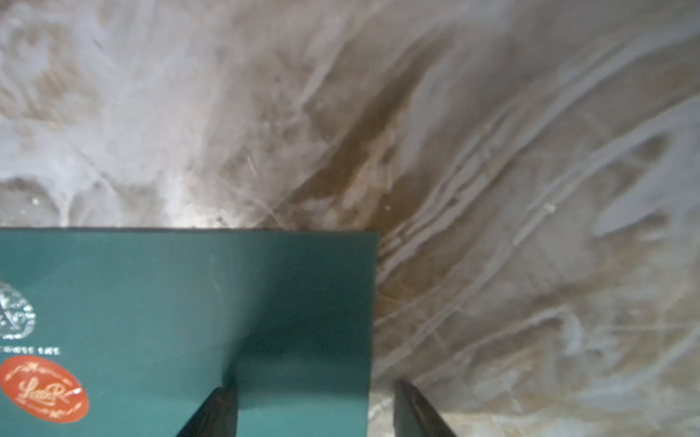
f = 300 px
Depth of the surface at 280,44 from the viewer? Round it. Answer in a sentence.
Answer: The camera is separated from the surface at 280,44 by 6 centimetres.
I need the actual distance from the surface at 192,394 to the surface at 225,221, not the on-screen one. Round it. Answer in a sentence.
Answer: Going straight from the surface at 192,394 to the surface at 225,221 covers 6 centimetres.
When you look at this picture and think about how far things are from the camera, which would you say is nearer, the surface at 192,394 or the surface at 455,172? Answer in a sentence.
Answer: Between the surface at 192,394 and the surface at 455,172, the one closer to the camera is the surface at 455,172.
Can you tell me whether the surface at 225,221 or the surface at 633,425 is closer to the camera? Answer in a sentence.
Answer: In the depth comparison of the surface at 225,221 and the surface at 633,425, the closer one is the surface at 225,221.
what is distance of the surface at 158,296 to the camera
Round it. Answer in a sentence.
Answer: From where the picture was taken, the surface at 158,296 is about 8 centimetres away.
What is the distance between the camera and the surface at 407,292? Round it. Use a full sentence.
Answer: The distance from the camera to the surface at 407,292 comes out to 8 centimetres.
